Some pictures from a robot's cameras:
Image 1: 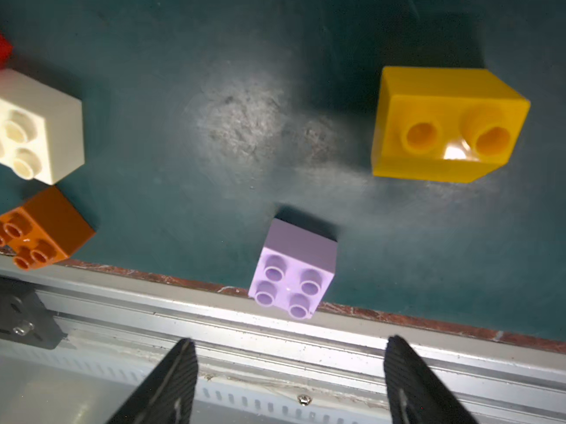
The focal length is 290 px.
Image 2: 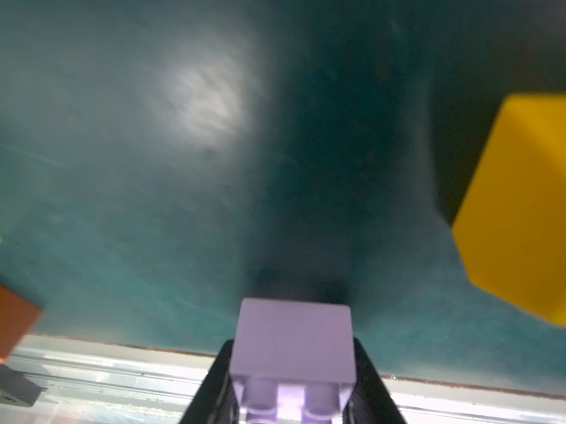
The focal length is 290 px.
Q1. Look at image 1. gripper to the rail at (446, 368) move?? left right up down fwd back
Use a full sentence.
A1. Travel 97 millimeters to the right, 78 millimeters down and 51 millimeters forward.

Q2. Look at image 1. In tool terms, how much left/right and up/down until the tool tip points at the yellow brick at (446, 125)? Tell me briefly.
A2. Shift 42 millimeters to the right and 68 millimeters up.

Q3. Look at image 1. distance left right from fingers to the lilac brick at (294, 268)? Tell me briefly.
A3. Looks like 4 millimeters to the right.

